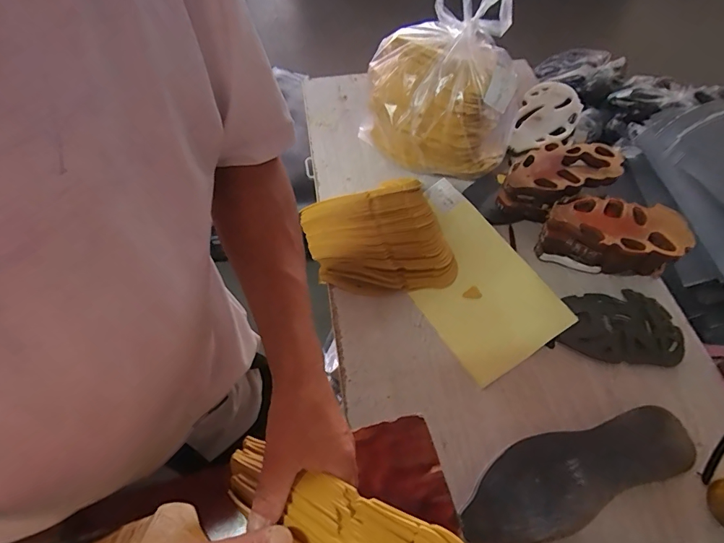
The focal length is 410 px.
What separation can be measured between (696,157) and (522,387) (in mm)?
949

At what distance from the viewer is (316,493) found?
345 millimetres

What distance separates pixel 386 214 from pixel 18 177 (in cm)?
56.6

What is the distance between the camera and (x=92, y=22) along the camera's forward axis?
19.1 centimetres

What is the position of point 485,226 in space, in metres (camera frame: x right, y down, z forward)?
(0.225, -0.082, 0.755)

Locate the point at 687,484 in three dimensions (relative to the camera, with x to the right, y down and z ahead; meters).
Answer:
(0.430, 0.282, 0.548)

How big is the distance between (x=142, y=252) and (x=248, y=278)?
0.408ft

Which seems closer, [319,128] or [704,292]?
[319,128]

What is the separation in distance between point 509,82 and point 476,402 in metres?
0.552

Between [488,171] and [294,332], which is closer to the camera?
[294,332]

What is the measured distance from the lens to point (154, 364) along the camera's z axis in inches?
12.83

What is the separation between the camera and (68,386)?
263 mm

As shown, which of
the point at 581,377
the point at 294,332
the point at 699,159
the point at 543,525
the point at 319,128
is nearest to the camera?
the point at 294,332

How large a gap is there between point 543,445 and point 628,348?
0.747 feet

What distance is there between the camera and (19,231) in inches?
7.82

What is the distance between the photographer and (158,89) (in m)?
0.237

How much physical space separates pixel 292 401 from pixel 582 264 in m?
0.591

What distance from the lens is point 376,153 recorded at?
0.890 metres

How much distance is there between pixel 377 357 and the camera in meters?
0.651

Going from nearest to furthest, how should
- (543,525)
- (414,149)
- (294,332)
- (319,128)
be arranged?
(294,332) → (543,525) → (414,149) → (319,128)

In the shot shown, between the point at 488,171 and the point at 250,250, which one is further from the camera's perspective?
the point at 488,171

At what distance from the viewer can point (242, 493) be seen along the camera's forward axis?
383 millimetres

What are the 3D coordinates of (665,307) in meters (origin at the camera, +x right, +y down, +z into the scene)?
(0.504, 0.059, 0.689)
